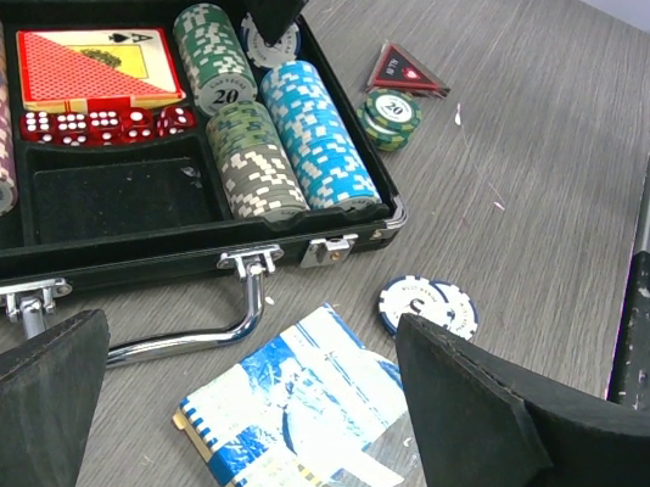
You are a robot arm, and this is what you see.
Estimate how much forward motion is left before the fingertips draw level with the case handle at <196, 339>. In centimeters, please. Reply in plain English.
Only counting the approach direction, the case handle at <196, 339> is forward of the fingertip plane by 5.5 cm.
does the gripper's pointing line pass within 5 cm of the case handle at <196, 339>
nope
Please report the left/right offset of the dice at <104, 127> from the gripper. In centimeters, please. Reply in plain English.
Lining my fingers up with the dice at <104, 127> takes a sideways move of 8.5 cm left.
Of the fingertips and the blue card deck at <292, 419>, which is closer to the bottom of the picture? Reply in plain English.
The blue card deck at <292, 419> is nearer the bottom of the picture than the fingertips.
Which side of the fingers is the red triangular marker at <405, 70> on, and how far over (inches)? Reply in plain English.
The sideways correction needed to align the end effector with the red triangular marker at <405, 70> is 4.7 in right.
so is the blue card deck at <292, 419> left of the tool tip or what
nope
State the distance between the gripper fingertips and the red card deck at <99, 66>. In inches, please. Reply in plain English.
The separation between the fingertips and the red card deck at <99, 66> measures 9.4 in.
